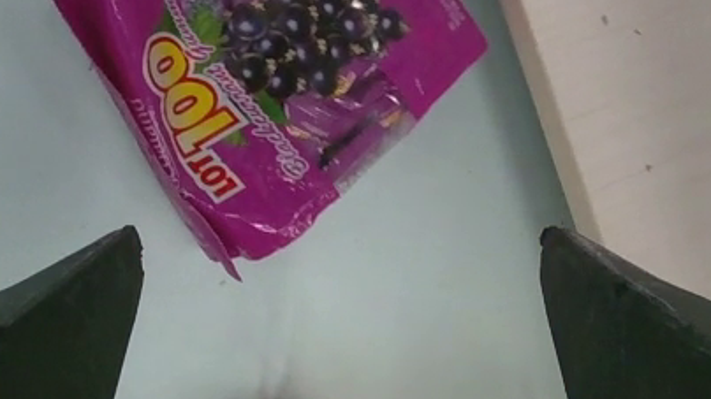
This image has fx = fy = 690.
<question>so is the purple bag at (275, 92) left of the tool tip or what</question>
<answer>Yes</answer>
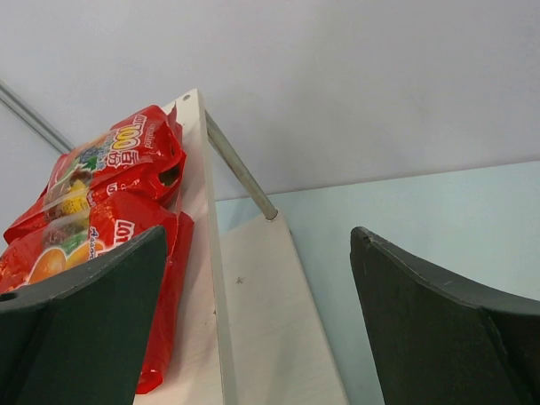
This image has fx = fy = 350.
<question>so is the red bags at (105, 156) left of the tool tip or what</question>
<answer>Yes</answer>
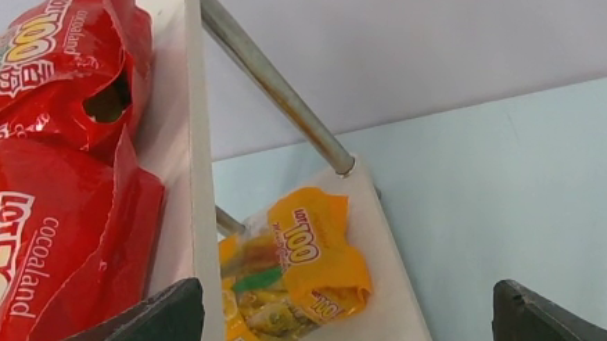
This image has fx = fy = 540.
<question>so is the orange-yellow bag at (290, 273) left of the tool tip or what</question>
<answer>Yes</answer>
